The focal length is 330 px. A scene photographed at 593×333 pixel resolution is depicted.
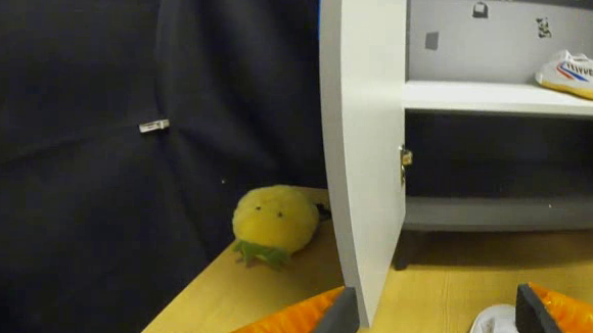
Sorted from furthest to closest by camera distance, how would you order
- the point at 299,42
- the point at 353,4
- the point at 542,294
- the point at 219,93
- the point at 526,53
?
the point at 219,93 > the point at 299,42 > the point at 526,53 > the point at 353,4 > the point at 542,294

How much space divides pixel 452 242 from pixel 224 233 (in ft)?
2.531

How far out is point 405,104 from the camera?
1.326ft

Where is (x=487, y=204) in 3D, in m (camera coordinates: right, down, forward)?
(0.290, 0.075, 0.442)

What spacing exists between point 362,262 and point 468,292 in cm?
29.3

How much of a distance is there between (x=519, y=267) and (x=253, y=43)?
0.854 meters

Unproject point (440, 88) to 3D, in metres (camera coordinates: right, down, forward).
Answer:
(0.234, -0.149, 0.490)

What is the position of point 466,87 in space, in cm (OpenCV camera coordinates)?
(28.8, -15.7, 49.1)

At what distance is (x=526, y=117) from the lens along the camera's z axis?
22.27 inches

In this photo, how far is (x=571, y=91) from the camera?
1.180ft

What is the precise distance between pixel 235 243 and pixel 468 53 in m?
0.653

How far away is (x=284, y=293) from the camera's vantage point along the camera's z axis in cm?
50.2

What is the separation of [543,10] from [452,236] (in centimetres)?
57.9

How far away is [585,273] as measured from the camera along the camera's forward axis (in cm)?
35.5

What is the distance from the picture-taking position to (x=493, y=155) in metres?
0.622

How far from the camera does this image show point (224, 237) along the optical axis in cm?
109.5

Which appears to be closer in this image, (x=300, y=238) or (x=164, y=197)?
(x=300, y=238)

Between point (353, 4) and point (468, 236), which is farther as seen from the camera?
point (468, 236)

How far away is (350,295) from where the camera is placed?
150 millimetres

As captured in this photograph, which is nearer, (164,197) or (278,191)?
(278,191)

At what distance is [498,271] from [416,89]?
375 mm

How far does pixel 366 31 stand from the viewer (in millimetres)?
217

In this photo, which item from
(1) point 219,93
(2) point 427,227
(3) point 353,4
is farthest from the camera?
(1) point 219,93
